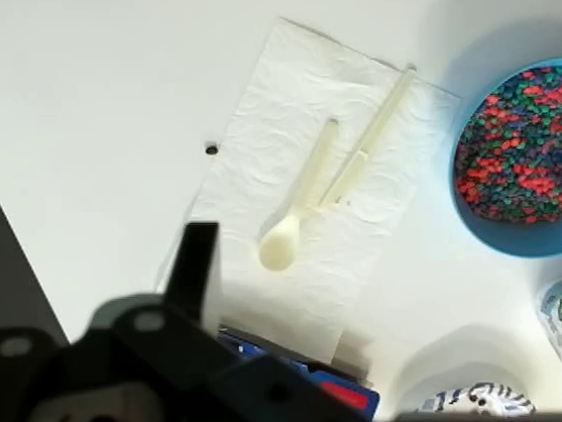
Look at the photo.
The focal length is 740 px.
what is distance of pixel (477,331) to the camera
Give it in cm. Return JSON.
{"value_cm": 74.3}
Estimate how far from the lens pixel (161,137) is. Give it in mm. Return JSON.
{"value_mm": 619}
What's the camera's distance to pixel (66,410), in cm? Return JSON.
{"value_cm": 11.1}
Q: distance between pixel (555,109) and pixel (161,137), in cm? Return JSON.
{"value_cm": 32.9}
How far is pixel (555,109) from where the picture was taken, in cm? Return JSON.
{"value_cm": 61.3}
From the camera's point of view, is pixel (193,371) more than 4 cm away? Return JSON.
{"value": true}
